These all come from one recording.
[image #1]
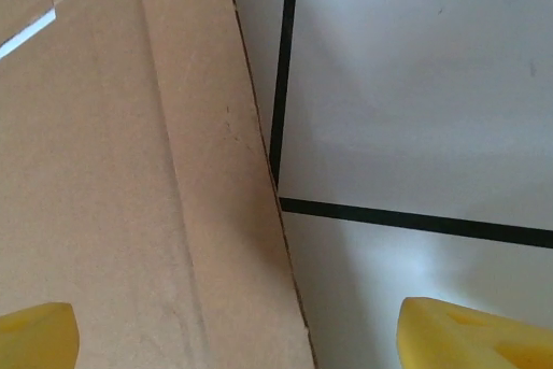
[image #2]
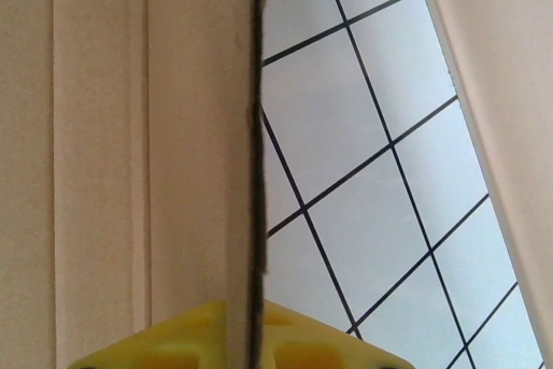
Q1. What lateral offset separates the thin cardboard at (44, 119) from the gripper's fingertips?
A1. Taken left-right from the claw, the thin cardboard at (44, 119) is located 9.4 cm left.

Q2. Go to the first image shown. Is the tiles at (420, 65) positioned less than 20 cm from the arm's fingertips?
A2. yes

